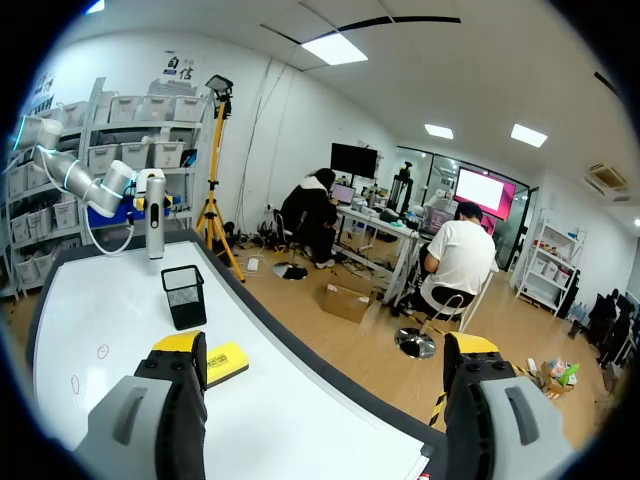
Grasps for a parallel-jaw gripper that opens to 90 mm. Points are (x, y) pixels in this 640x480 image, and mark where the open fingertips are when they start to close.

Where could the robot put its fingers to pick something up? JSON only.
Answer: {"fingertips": [[162, 295], [204, 285]]}

